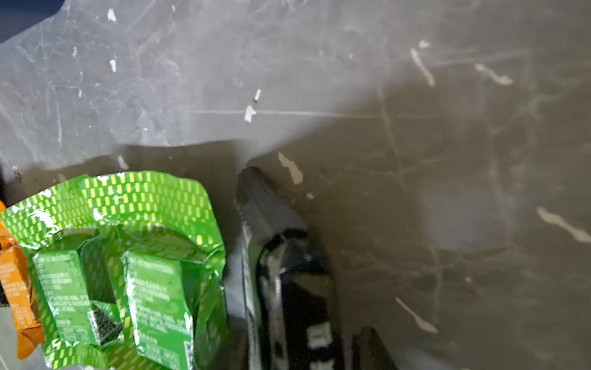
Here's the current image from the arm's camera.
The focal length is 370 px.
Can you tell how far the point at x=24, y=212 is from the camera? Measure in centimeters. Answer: about 18.1 centimetres
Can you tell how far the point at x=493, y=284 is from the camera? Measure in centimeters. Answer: about 9.3 centimetres
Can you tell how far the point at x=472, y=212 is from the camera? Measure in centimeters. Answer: about 9.0 centimetres
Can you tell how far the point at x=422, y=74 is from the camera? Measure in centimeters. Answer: about 8.7 centimetres
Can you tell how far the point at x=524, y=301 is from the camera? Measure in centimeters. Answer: about 9.0 centimetres
